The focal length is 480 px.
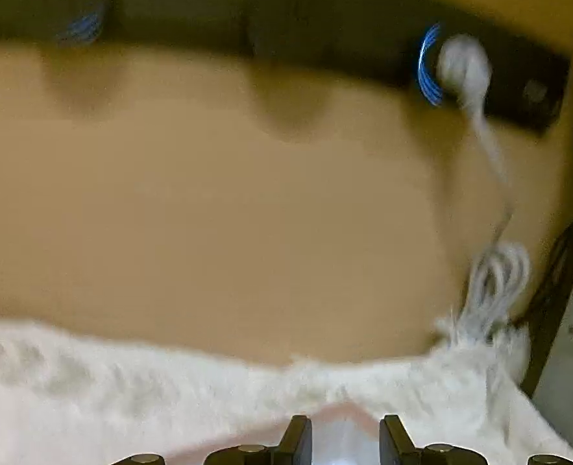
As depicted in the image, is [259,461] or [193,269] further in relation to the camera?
[193,269]

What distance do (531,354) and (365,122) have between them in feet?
0.90

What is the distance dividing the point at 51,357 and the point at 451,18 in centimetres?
37.2

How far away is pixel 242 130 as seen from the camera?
33.9cm

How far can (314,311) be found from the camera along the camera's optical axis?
39.0 centimetres

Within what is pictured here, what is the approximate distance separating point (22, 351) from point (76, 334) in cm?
5.6

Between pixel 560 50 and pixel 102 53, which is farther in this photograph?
pixel 560 50

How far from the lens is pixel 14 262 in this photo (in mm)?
318

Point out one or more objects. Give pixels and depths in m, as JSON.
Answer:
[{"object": "pink box", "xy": [342, 410], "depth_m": 0.328}, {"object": "white fluffy cloth", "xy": [17, 393], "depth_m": 0.279}]

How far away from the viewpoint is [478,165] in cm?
39.1

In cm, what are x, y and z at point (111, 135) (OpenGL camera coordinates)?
(-12.1, 6.9, -31.6)

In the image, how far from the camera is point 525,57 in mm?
353

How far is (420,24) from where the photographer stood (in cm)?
32.4

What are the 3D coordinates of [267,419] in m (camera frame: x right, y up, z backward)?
(-0.017, -0.139, -0.346)

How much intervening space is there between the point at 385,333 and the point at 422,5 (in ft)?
0.90

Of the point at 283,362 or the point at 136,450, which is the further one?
the point at 283,362

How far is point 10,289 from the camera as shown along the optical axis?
1.054 feet

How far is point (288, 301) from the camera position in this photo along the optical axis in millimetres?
383
